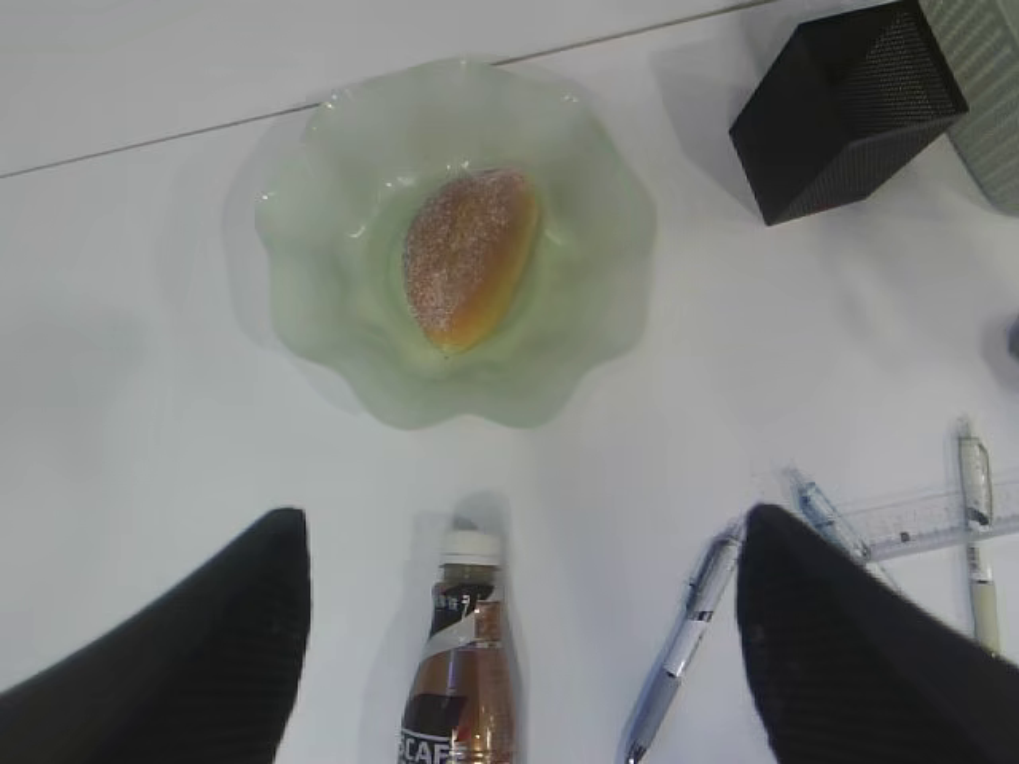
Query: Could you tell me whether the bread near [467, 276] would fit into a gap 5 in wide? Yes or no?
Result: yes
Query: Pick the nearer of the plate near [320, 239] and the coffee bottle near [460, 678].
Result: The coffee bottle, I think.
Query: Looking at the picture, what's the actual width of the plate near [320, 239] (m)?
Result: It's about 0.214 m across.
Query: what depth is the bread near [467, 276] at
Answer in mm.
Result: Looks like 415 mm.
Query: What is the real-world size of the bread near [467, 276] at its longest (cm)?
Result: It comes to about 10.5 cm.
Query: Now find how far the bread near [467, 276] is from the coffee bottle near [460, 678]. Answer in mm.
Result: It comes to 201 mm.
